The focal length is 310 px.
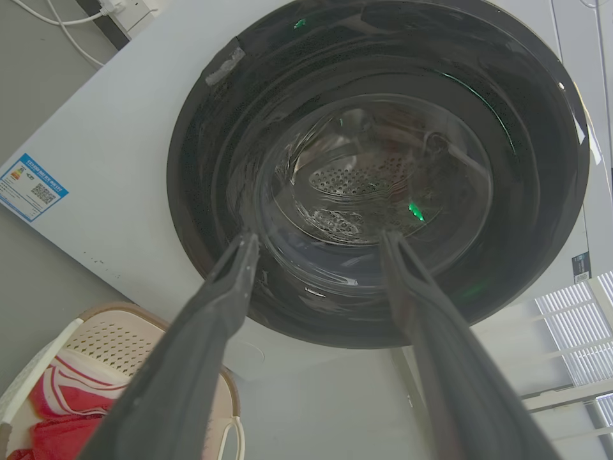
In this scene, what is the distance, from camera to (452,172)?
395mm

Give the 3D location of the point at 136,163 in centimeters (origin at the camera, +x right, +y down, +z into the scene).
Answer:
(-21.7, -8.5, 40.7)

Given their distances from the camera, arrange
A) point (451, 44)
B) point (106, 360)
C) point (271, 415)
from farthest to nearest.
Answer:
point (271, 415), point (106, 360), point (451, 44)

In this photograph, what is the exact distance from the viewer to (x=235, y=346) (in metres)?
0.66

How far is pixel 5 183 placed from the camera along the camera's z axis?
44.9cm

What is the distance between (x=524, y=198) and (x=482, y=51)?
188mm

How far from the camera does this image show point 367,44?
0.923 ft

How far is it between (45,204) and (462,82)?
1.885 ft

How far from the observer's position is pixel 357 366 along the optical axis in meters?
1.30

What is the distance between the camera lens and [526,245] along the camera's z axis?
39.3 centimetres

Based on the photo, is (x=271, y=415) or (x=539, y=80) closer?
(x=539, y=80)

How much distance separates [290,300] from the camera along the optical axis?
0.51 meters

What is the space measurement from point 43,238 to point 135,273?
161 millimetres

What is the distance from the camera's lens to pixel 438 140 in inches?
14.59

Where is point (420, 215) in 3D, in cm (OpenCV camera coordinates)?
(17.3, -2.2, 46.4)

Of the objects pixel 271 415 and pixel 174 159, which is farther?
pixel 271 415

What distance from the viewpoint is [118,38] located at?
2.831ft

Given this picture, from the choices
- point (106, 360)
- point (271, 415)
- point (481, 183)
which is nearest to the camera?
point (481, 183)

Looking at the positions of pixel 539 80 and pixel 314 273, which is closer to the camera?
pixel 539 80

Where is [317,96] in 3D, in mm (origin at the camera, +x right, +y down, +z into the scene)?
(11, -142, 327)

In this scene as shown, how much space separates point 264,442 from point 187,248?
0.57 metres

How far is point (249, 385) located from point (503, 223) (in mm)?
671

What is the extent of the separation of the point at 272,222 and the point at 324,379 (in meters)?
0.79
